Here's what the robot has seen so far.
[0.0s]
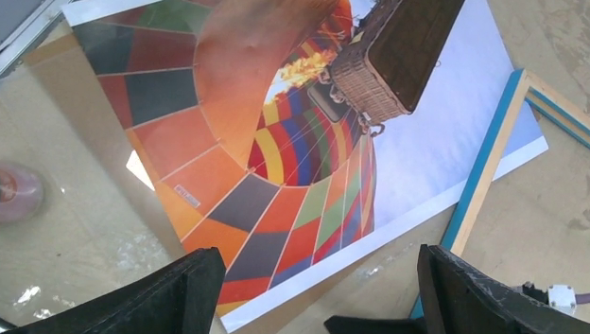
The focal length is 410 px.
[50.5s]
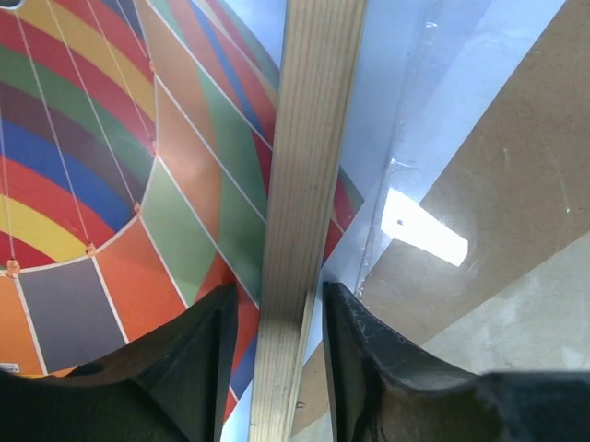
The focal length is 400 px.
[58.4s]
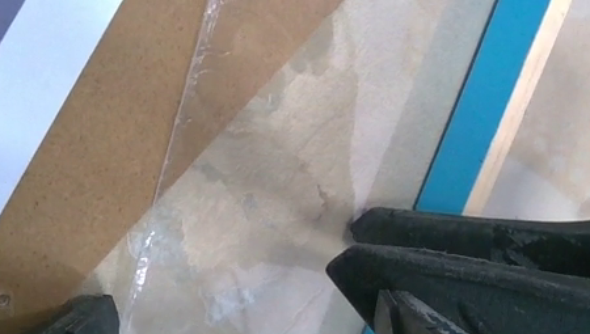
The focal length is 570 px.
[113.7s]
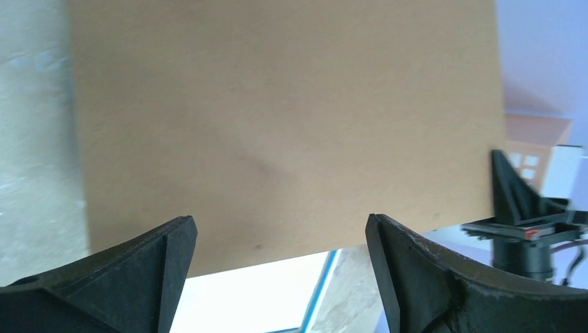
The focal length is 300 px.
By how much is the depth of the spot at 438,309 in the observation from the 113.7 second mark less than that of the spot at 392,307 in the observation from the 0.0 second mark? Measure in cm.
30.6
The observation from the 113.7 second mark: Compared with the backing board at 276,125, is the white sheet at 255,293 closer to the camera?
No.
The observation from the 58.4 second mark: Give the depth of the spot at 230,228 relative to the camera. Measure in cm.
16.6
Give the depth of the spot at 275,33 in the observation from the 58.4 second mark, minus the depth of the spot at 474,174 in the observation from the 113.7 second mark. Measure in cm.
-15.3
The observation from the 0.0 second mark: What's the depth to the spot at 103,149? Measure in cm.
34.9
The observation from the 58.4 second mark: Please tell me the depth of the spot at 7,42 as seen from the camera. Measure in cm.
11.4
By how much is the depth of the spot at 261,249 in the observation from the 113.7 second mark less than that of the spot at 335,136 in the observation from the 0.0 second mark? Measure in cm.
15.6
